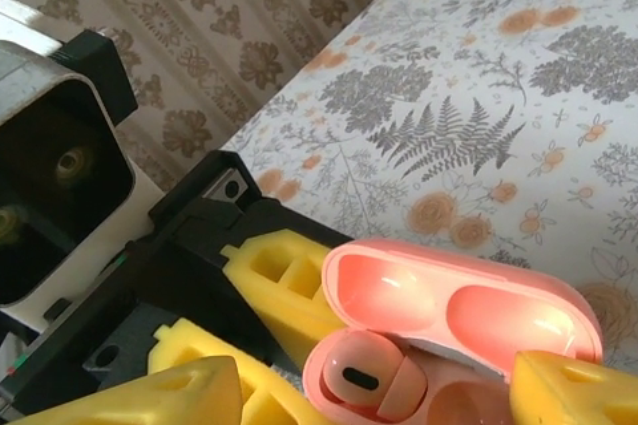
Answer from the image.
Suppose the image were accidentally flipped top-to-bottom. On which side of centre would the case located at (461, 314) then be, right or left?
right
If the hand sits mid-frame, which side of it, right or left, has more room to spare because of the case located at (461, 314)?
left
